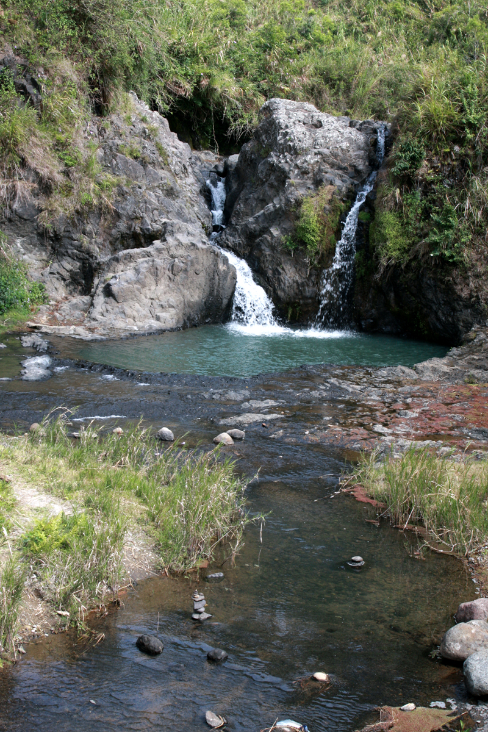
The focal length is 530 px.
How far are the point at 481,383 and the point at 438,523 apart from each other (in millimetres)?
5616

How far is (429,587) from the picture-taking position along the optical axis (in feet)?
12.3

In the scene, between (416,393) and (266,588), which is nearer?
(266,588)

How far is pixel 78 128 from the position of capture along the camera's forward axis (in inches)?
589

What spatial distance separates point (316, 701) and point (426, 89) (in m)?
15.3

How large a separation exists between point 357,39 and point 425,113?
545 inches

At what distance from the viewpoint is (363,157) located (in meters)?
16.0

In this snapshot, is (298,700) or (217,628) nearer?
(298,700)

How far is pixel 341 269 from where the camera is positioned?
15.6 m

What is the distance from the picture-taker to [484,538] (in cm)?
416

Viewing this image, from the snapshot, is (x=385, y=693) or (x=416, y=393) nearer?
(x=385, y=693)

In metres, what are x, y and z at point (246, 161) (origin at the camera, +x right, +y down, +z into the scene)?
(0.07, -6.87, 17.77)

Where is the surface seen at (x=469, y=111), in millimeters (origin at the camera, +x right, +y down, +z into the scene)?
(5501, -6215, 12883)

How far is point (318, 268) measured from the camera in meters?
15.7

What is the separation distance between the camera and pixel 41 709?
2.49 meters

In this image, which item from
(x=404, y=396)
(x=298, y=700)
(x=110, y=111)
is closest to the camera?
(x=298, y=700)

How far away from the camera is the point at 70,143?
14.6m

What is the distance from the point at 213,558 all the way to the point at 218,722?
1577mm

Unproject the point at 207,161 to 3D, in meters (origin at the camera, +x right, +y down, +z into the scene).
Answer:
(-1.39, -7.73, 19.94)

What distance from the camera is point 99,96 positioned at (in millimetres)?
16000

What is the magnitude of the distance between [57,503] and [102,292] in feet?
33.0

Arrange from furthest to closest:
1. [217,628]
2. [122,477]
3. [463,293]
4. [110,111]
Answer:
[110,111] → [463,293] → [122,477] → [217,628]

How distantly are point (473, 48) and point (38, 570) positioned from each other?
770 inches
